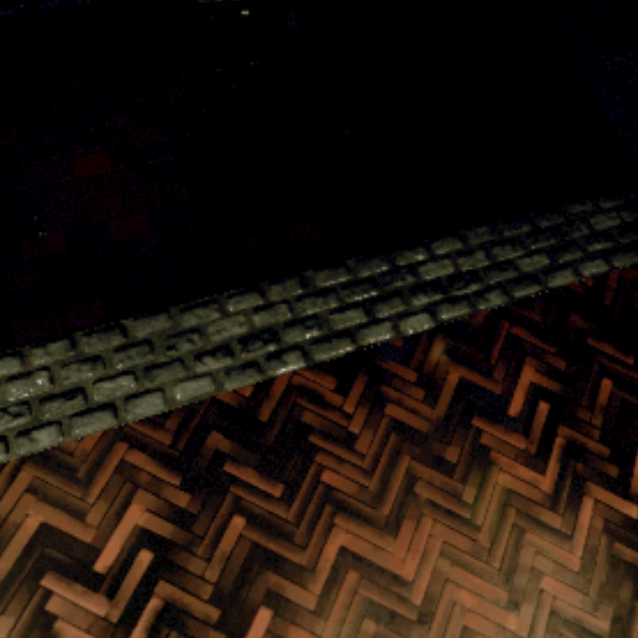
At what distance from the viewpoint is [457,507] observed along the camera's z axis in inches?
176

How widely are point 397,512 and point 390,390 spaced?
2.32 feet

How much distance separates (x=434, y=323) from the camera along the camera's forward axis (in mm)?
4854

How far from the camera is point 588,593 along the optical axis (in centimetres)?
440

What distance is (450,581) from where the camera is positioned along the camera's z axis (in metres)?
4.33

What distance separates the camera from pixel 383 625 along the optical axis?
4.22 m

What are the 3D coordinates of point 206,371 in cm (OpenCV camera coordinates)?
(-65, 28, 456)

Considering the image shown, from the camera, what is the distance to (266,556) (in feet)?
14.0

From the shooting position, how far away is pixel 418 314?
15.9ft

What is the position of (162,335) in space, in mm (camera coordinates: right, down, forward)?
(-923, 64, 4609)

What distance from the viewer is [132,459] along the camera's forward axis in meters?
4.35

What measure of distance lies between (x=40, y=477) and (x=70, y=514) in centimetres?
26

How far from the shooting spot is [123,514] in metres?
4.26

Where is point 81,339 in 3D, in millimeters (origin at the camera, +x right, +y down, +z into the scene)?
(-1373, 86, 4539)
